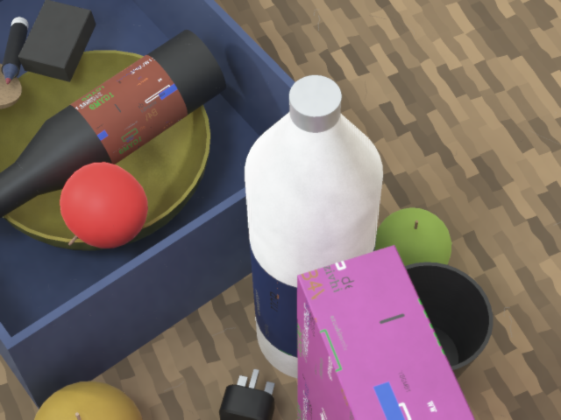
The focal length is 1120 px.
- depth separation the bottle at x=306, y=206 to the box at x=57, y=40: 27.6 centimetres
- the charger at x=247, y=401 z distance from camera: 83.6 centimetres
- the marker at x=14, y=48 distance to camera: 96.8 centimetres
- nearer item, the surface at x=373, y=71 vs the surface at x=237, y=221: the surface at x=237, y=221
